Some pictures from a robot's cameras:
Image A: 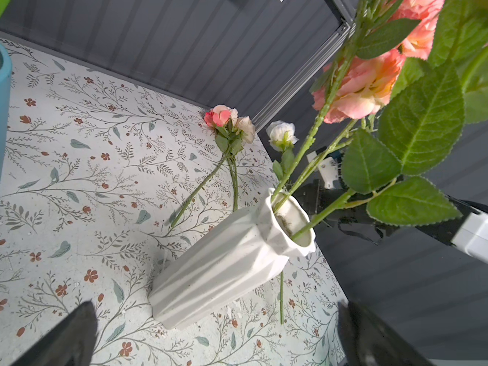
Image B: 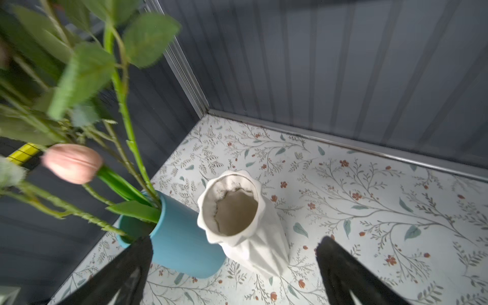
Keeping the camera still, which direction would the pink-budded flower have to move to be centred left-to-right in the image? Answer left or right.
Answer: right
